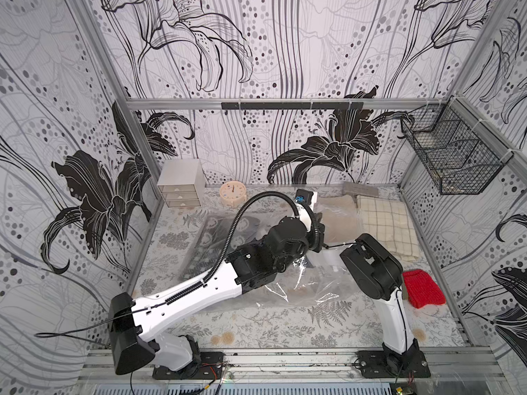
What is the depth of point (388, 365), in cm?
67.2
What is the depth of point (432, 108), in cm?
93.5
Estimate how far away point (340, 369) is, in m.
0.75
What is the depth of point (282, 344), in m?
0.79
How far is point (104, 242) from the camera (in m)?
0.85
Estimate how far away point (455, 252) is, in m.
0.93
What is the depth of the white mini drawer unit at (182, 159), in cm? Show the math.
Endpoints: (165, 159), (200, 159)
True span ≈ 15.7 cm
Span in the image = 200 - 165 = 35 px
Focal length ≈ 250 px
Distance = focal length · true span / span in the image = 250 · 15.7 / 35 = 112.1 cm
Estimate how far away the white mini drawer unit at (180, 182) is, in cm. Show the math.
Endpoints: (180, 159), (180, 206)
True span ≈ 21.8 cm
Span in the image = 206 - 159 = 47 px
Distance = focal length · true span / span in the image = 250 · 21.8 / 47 = 116.0 cm
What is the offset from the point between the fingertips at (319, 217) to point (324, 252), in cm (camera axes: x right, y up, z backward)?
1.8, -9.5, -1.8
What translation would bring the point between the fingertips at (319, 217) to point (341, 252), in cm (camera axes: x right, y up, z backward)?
4.4, -8.1, 5.4
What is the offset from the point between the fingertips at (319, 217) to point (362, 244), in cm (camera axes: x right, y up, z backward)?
9.8, -6.4, 4.2
